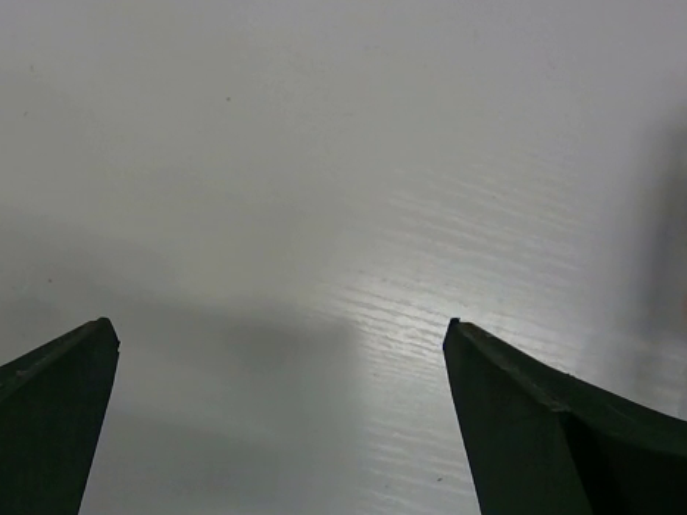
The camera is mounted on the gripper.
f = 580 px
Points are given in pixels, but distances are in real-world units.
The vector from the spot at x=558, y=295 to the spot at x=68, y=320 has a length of 0.185 m.
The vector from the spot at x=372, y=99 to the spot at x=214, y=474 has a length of 0.153 m.
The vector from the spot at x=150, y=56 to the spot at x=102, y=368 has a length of 0.132 m.
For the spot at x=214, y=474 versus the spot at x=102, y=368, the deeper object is the spot at x=214, y=474.
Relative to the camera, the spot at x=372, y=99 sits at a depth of 0.227 m.
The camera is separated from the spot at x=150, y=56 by 0.215 m.
